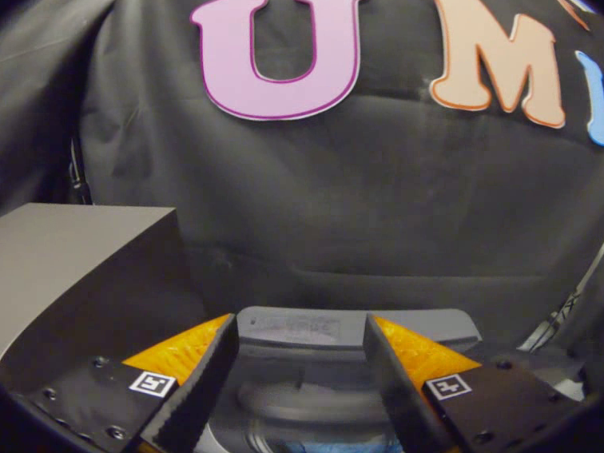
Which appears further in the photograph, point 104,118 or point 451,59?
point 104,118

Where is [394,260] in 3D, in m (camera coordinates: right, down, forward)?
(0.162, 0.070, 0.438)

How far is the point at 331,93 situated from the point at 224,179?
0.764ft

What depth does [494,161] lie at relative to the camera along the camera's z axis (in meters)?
0.32

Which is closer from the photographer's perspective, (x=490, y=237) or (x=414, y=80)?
(x=414, y=80)

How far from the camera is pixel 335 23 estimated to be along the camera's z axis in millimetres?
255

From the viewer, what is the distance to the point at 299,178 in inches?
15.45

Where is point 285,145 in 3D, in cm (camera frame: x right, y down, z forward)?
(-2.5, -13.8, 36.9)

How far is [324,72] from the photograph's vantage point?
302 mm

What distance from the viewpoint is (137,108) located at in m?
0.38

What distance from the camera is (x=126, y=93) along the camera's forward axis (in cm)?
36.7

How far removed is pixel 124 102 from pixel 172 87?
0.438ft

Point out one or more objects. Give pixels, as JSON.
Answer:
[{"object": "grey top-loading washing machine", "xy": [305, 392]}]

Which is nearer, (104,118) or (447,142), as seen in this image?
(447,142)

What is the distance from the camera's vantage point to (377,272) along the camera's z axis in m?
0.46

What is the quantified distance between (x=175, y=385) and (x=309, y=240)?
38.2 cm

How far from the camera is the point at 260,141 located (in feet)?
1.23

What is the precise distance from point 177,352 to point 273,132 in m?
0.35
